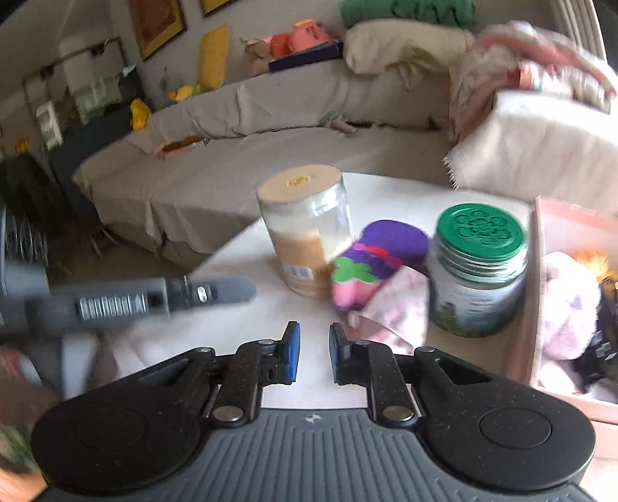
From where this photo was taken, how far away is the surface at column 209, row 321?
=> Somewhere near 270 mm.
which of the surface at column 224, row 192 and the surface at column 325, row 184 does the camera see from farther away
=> It would be the surface at column 224, row 192.
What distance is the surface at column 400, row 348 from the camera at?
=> I'd estimate 177 mm.
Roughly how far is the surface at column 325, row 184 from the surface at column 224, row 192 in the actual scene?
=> About 605 mm.
